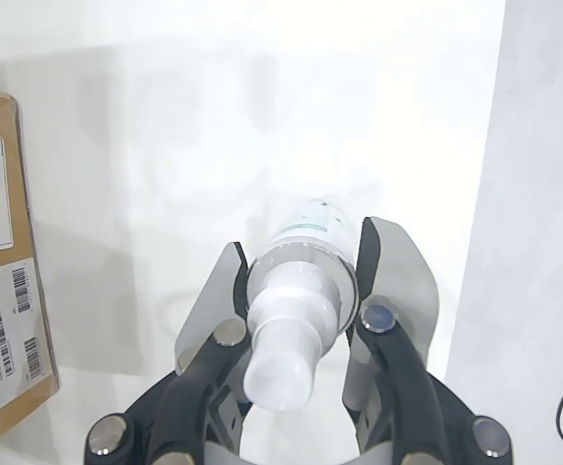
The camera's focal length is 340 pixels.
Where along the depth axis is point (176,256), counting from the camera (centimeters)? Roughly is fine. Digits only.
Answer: 23
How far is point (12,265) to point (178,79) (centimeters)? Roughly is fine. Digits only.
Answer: 18
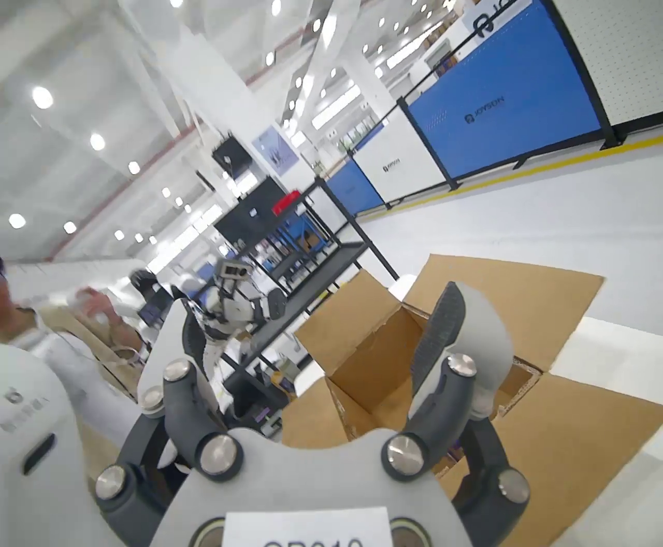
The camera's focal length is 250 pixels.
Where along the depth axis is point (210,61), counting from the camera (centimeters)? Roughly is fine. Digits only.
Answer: 284
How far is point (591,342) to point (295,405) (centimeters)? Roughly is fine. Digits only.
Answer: 52
